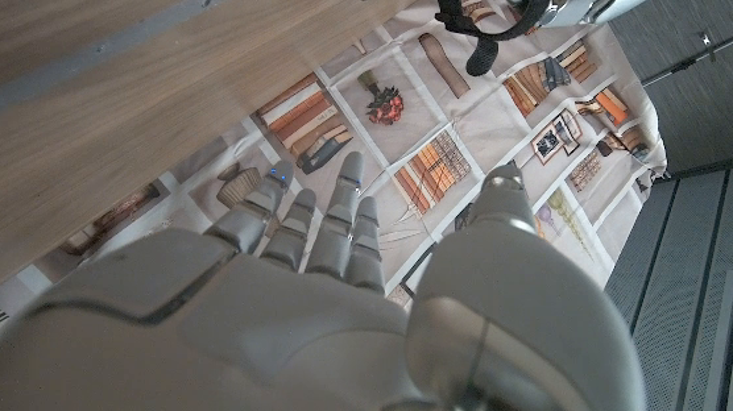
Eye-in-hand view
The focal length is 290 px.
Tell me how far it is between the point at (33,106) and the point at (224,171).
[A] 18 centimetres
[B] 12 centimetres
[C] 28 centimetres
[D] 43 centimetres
[C] 28 centimetres
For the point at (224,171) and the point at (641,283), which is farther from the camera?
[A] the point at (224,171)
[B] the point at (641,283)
[B] the point at (641,283)
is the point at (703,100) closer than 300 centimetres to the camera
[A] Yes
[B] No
[A] Yes
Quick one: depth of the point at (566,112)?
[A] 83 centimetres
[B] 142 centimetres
[A] 83 centimetres
